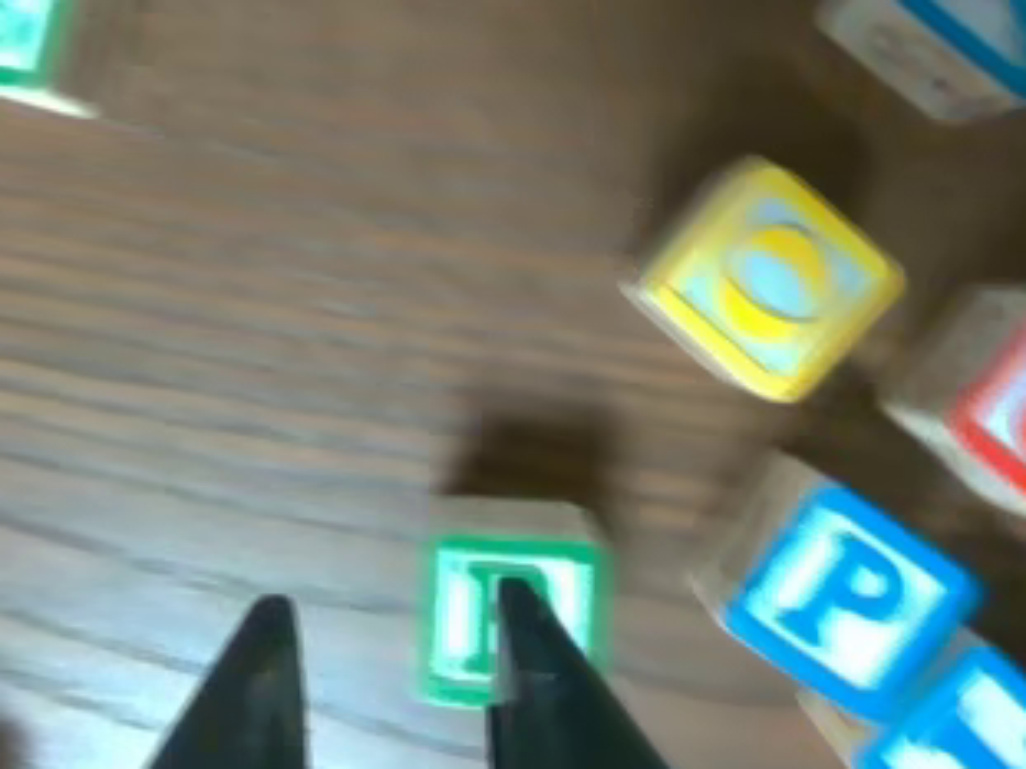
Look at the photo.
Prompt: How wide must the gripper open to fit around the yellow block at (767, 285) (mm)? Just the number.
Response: 33

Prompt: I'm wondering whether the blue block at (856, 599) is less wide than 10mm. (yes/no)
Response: No.

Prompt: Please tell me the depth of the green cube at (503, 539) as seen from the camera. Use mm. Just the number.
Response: 181

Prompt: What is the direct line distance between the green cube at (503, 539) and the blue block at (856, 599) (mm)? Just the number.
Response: 58

